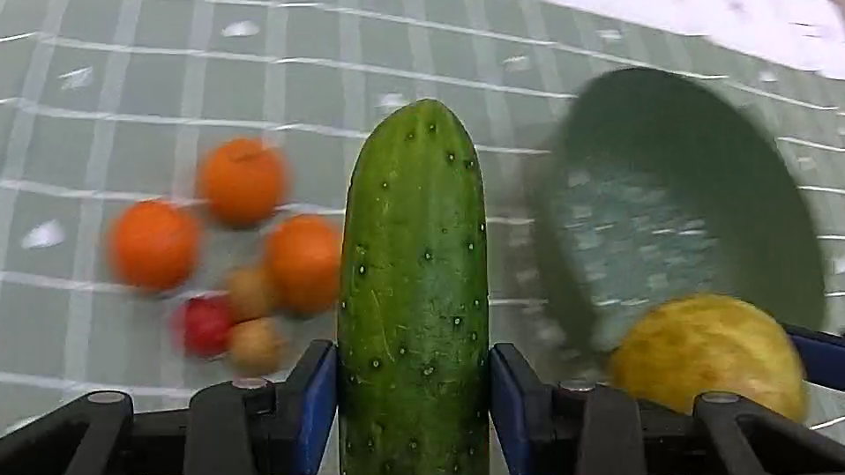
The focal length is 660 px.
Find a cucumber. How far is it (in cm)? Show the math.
Position in the image: (414, 302)
Endpoints: (338, 321), (488, 320)
Apparent size = √((488 − 338)² + (321 − 320)²) = 150 px
True size ≈ 3.3 cm
Depth = focal length × true size / apparent size = 660 × 3.3 / 150 = 14.5 cm
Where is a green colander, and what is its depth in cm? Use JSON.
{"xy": [663, 195], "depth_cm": 42.3}
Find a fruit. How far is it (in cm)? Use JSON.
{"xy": [692, 345], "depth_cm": 18.2}
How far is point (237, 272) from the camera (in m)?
0.294
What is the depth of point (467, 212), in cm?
14.9
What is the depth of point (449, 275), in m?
0.142
